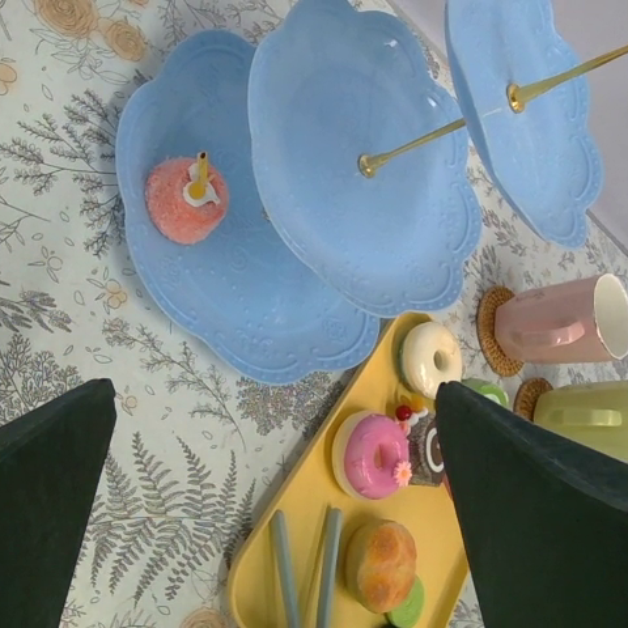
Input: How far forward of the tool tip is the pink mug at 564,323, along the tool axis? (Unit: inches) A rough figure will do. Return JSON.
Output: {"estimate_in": 10}
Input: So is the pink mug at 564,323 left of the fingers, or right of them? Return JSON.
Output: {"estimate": "right"}
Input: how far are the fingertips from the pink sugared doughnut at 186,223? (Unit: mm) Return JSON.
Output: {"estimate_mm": 228}
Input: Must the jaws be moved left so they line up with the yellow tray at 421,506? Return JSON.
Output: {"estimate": false}
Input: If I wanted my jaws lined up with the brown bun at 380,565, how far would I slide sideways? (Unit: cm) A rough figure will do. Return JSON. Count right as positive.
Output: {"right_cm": 7}
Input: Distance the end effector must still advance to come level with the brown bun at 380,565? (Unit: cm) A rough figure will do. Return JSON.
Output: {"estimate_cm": 4}
